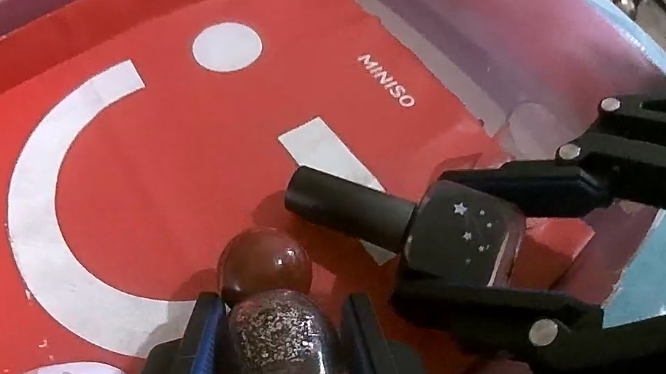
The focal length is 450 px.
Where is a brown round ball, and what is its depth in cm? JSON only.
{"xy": [262, 257], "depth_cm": 11.3}
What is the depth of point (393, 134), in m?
0.181
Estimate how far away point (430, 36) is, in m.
0.223
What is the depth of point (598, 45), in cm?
15.1
